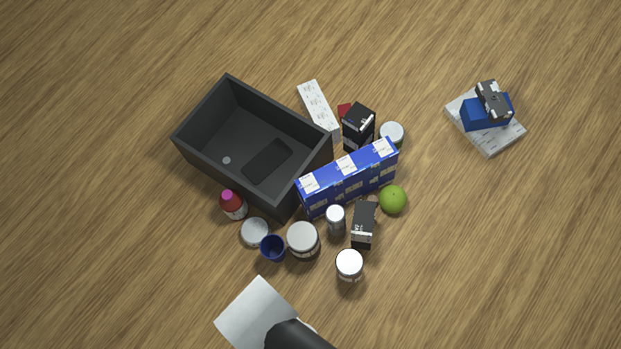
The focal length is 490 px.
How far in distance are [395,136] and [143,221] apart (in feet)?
2.593

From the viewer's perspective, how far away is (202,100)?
4.689 ft

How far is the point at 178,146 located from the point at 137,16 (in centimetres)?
67.9

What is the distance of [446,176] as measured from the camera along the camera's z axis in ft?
4.772

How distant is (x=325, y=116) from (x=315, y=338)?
0.833 m

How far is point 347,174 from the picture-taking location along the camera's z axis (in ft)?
4.176

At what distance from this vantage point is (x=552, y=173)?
143.1 centimetres

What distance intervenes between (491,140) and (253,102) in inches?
28.27

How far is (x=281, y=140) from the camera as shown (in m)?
1.537

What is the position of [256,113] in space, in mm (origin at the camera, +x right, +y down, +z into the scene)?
(-173, -193, 1567)

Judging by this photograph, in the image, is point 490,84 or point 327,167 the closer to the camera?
point 327,167

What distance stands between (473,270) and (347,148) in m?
0.496

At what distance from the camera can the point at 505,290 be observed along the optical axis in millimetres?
1315

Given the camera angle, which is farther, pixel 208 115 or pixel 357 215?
pixel 208 115

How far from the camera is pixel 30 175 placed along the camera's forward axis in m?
1.576

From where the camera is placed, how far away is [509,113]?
1362 millimetres

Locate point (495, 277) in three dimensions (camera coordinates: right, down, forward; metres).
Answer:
(0.499, 0.278, 1.330)

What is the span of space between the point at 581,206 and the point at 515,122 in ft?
0.981

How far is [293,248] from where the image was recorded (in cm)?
128.5

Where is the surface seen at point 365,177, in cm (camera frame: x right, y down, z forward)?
(14.9, 0.8, 132.9)

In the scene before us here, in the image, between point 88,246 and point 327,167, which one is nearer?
point 327,167

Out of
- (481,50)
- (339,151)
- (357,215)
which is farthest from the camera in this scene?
(481,50)

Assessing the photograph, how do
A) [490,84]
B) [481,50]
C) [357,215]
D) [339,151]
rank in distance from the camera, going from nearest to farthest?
[357,215] → [490,84] → [339,151] → [481,50]
